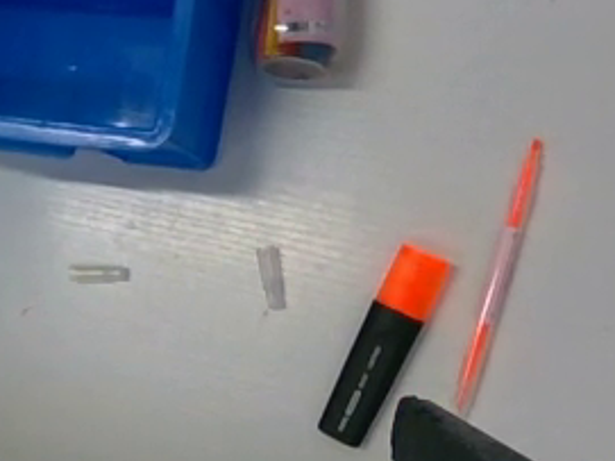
Query: Along the viewing direction, how far away is the point at (432, 344)?
Result: roughly 462mm
Query: Could you tell me how far apart the point at (218, 418) and the point at (600, 366) really are?
Result: roughly 193mm
Query: What's the distance from my viewpoint to the point at (150, 112)?
Result: roughly 503mm
